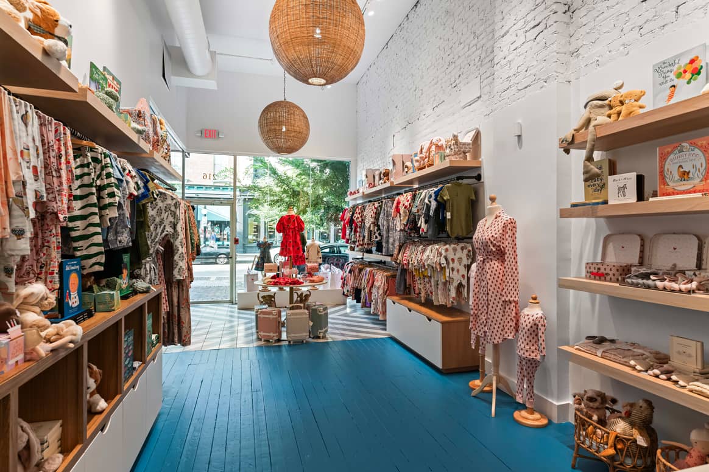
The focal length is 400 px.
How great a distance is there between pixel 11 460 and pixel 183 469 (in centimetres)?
154

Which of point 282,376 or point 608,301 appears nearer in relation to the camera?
point 608,301

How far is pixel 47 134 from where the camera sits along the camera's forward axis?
4.71ft

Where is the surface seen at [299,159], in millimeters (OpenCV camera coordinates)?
(-1206, -1691, 8805)

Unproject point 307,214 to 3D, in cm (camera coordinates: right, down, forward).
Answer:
(-102, -48, 875)

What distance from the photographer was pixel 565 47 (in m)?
3.11

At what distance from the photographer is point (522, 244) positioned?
3.49 meters

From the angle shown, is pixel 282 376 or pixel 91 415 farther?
pixel 282 376

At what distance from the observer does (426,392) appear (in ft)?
12.2

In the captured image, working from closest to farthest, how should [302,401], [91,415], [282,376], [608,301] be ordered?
[91,415]
[608,301]
[302,401]
[282,376]

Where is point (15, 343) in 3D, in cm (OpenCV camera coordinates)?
(-106, 34, 125)

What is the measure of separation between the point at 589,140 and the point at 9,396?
116 inches

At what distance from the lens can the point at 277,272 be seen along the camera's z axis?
22.2 ft

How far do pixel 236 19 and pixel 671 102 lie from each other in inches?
240

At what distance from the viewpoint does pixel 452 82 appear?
494cm

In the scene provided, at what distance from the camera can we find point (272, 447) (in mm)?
2760

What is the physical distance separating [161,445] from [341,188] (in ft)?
22.8

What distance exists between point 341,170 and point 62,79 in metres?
7.63

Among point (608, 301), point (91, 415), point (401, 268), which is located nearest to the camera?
point (91, 415)

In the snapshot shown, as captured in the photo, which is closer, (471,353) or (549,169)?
(549,169)

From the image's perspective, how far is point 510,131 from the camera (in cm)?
364

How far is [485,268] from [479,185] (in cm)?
125

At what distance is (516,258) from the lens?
130 inches
